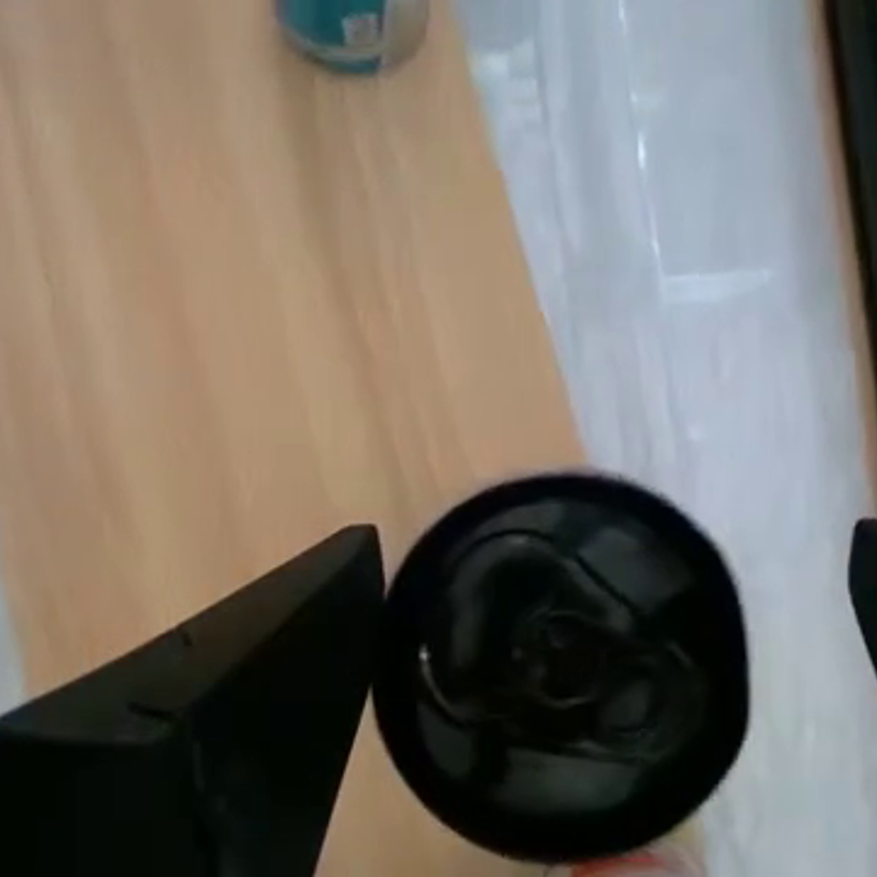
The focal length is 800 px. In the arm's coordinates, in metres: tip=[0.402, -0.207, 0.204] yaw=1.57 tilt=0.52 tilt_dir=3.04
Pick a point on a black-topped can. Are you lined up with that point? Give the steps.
Black-topped can: pixel (559, 663)
Going straight down, the gripper lands at: (532, 569)
Gap right in the picture ≈ -0.008 m (measured parallel to the ground, though from here the point appears right of the landing spot)
Gap up in the picture ≈ -0.012 m
Picture right, in the arm's axes = (cos(yaw), sin(yaw)) = (cos(1.57), sin(1.57)) = (0.001, 1.000)
Picture up, in the arm's axes = (-sin(yaw), cos(yaw)) = (-1.000, 0.001)
Move = gap right × picture right + gap up × picture up = -0.008 × (0.001, 1.000) + (-0.012) × (-1.000, 0.001) = (0.012, -0.008) m
Target = tip + move = (0.402, -0.207) + (0.012, -0.008) = (0.414, -0.215) m
Length of the move = √(0.012² + (-0.008)²) = 0.014 m
Lined up (within 0.02 m)? 0.014 < 0.02, so yes
